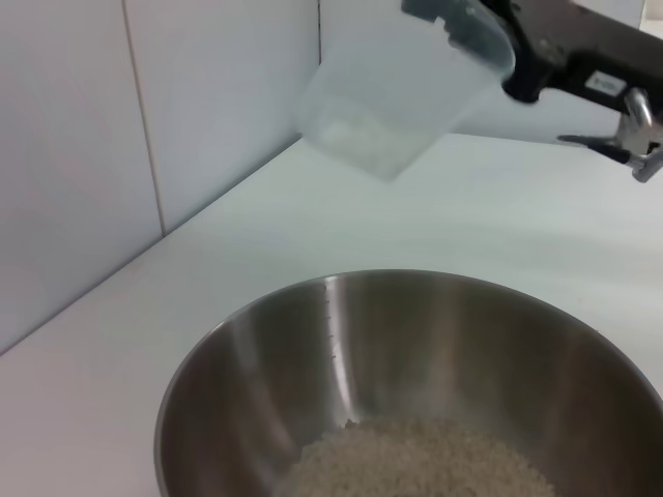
Q: depth check: point 109,33 beyond the rice at 425,461?
A: Yep.
Q: The bowl at 269,352 and point 52,270: which of them is farther from the lens? Use a full sentence.
A: As for the bowl at 269,352 and point 52,270, the farther away is point 52,270.
Q: How far away does point 508,134 sit from the point where this was shot? Use a full sentence.
A: Looking through the camera, point 508,134 is about 833 mm away.
Q: For my depth test, please say which of point 149,147 and point 645,324 is the farther object. Use a full sentence.
A: Depth comparison of point 149,147 and point 645,324: the farther is point 149,147.
